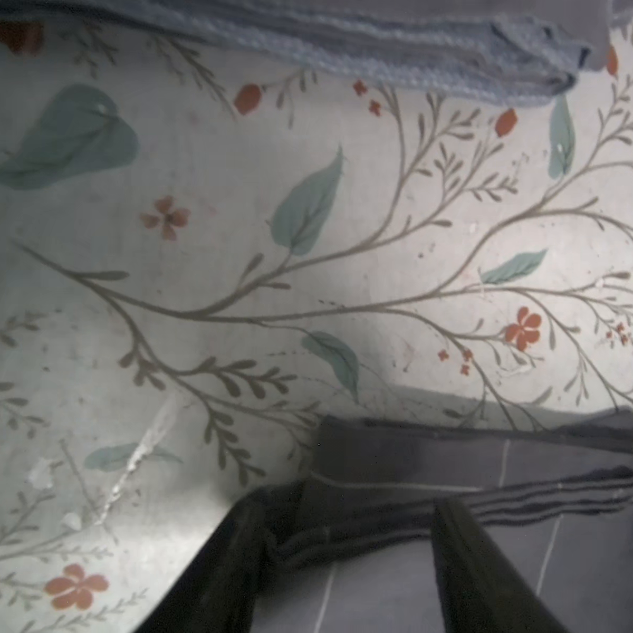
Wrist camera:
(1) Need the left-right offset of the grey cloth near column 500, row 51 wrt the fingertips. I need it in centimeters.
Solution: 4.2 centimeters to the right.
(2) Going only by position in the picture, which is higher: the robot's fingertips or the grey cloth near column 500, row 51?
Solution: The grey cloth near column 500, row 51.
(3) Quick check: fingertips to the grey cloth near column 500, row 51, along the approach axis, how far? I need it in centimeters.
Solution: 5.2 centimeters.
